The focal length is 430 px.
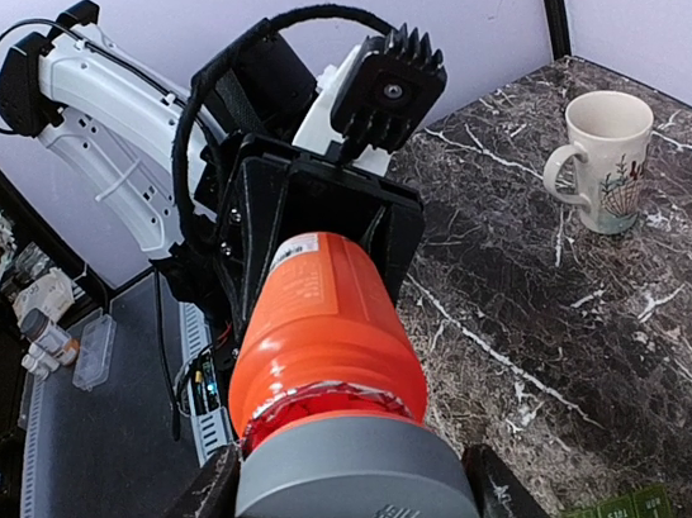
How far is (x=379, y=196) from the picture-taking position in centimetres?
21.0

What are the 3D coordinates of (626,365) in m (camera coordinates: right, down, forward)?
(0.257, 0.100, 0.334)

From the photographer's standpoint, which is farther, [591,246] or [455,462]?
[591,246]

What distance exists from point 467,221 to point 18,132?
0.518 meters

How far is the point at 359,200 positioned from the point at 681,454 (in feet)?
1.104

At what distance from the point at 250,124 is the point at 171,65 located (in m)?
0.394

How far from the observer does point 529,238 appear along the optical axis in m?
0.474

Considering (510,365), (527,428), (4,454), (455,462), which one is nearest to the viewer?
(455,462)

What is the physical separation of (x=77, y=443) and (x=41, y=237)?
0.339 meters

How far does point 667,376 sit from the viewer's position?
0.308 metres

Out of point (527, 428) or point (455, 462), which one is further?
point (527, 428)

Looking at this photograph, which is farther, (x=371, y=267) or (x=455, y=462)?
(x=371, y=267)

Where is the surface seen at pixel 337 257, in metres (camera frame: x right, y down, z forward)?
(-0.003, 0.000, 0.145)

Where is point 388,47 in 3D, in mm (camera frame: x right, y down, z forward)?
(16, -79, 149)

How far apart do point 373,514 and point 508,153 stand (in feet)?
1.952

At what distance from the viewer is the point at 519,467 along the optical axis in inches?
12.57

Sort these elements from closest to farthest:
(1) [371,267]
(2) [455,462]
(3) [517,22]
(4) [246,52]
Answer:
(2) [455,462] < (1) [371,267] < (4) [246,52] < (3) [517,22]

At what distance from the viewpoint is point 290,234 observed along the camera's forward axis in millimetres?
219

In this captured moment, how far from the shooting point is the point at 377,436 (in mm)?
73

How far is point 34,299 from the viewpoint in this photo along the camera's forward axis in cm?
71.0

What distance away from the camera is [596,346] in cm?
36.0

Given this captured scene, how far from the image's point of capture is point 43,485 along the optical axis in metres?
0.480

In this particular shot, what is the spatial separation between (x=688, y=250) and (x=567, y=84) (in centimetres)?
40.1
